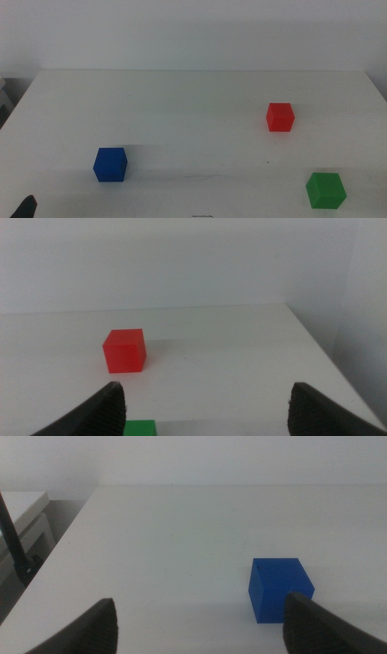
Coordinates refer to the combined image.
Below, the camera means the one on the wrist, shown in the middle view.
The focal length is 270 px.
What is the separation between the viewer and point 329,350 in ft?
2.336

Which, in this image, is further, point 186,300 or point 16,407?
point 186,300

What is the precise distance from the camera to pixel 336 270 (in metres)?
0.613

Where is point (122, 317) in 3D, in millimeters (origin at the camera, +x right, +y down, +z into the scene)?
(-154, -19, 598)

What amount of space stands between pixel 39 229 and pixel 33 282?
0.400ft

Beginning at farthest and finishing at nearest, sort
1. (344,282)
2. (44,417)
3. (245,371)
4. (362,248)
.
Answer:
(344,282) → (362,248) → (245,371) → (44,417)

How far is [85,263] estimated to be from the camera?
1.983 ft

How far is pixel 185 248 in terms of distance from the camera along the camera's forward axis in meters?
0.588

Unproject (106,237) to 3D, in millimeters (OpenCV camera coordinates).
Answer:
(-183, -186, 578)

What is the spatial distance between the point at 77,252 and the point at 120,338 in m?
0.281

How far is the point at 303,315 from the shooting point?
664mm

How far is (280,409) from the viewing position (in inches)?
13.82

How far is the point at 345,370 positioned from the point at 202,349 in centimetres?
38.7

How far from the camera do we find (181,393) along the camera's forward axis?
14.96 inches

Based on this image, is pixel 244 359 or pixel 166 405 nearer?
pixel 166 405

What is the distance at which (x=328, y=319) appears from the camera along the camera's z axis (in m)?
0.668

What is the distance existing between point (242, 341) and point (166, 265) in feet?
0.799
